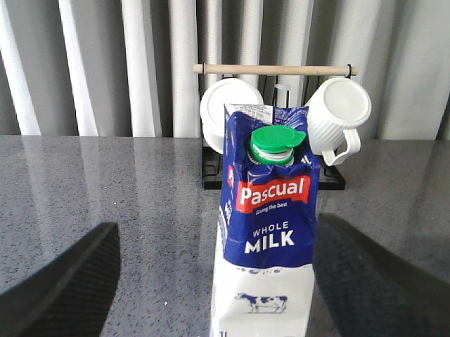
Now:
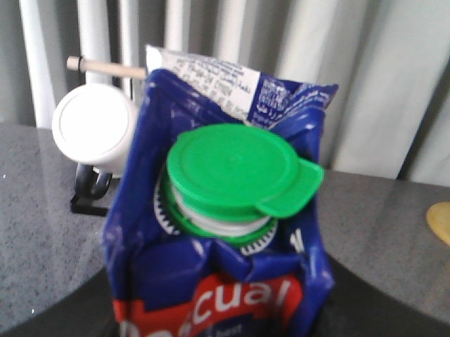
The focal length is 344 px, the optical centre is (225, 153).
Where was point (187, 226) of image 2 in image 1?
moved
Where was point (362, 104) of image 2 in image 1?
[402, 80]
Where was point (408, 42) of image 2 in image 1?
[434, 25]
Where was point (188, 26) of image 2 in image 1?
[262, 31]
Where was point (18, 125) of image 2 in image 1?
[115, 133]
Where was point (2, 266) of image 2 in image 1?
[172, 223]
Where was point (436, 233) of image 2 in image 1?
out of view
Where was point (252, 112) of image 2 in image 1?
moved
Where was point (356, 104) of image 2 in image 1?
[396, 81]
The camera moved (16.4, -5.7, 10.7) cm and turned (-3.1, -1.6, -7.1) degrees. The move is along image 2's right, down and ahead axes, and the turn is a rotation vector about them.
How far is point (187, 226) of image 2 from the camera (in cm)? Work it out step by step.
Same point in image 1: it moved, so can't triangulate
Depth by eye: about 7.0 cm
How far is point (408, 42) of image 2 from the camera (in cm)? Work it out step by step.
Same point in image 1: (434, 25)
Lens distortion: small
Corrected for the turn = (434, 25) rotated by (3.1, 1.6, 7.1) degrees = (468, 30)
Disparity in x = 468 - 408 = 60 px
Pixels from centre = 468 - 225 = 243 px
Depth = (focal length * move right - pixels from centre * move ahead) / disparity = (344 * 16.4 - 243 * 10.7) / 60 = (5641.6 - 2600.1) / 60 = 3041.5 / 60 = 50.7 cm
